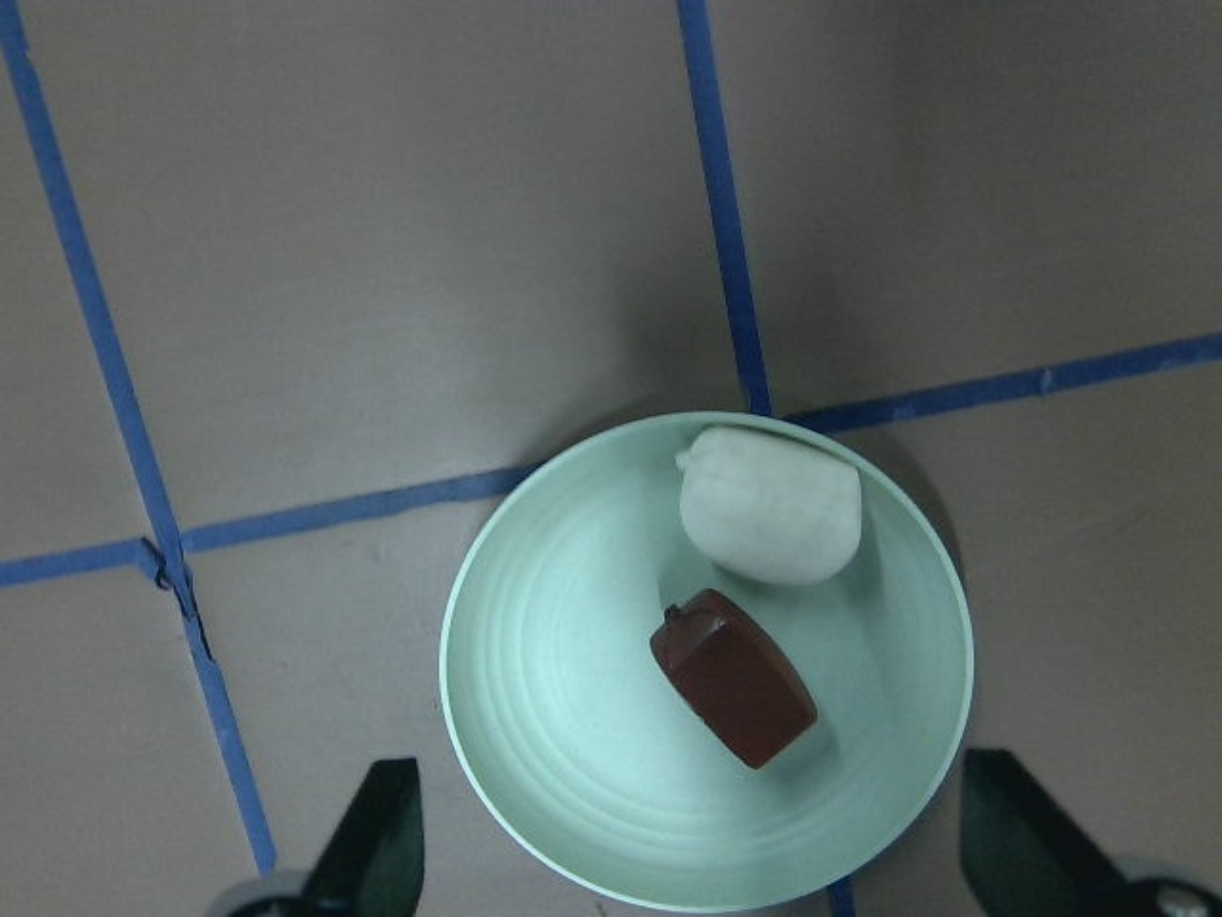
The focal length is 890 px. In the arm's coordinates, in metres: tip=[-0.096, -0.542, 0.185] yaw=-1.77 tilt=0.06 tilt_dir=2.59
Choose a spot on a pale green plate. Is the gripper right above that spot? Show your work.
Pale green plate: at (579, 744)
Spot straight below the gripper: (660, 532)
Gap right in the image ~ -0.033 m
Gap up in the image ~ -0.088 m
Image right, in the arm's axes = (cos(yaw), sin(yaw)) = (cos(-1.77), sin(-1.77)) = (-0.198, -0.980)
Image up, in the arm's axes = (-sin(yaw), cos(yaw)) = (0.980, -0.198)
Move = gap right * image right + gap up * image up = -0.033 * (-0.198, -0.980) + (-0.088) * (0.980, -0.198) = (-0.080, 0.050) m
Target = tip + move = (-0.096, -0.542) + (-0.080, 0.050) = (-0.176, -0.492) m
Distance to move = sqrt((-0.080)**2 + 0.050**2) = 0.094 m
Lined up (within 0.02 m)? 0.094 >= 0.02, so no
